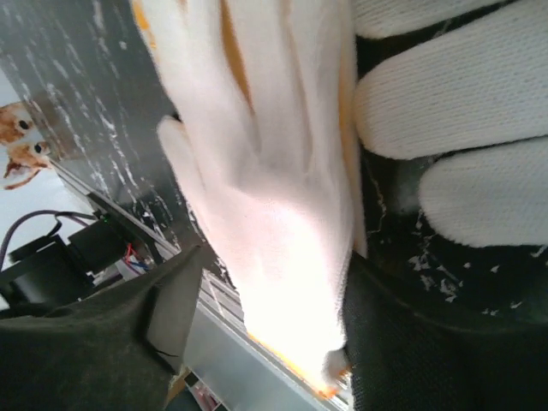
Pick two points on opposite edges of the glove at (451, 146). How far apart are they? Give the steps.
True size ≈ 5.8 cm
Edge pixels: (451, 32), (451, 239)
Size in the image = 239 − 32 = 207 px
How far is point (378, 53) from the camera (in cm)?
9.5
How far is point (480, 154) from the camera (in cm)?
8.6
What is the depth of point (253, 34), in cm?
10.3
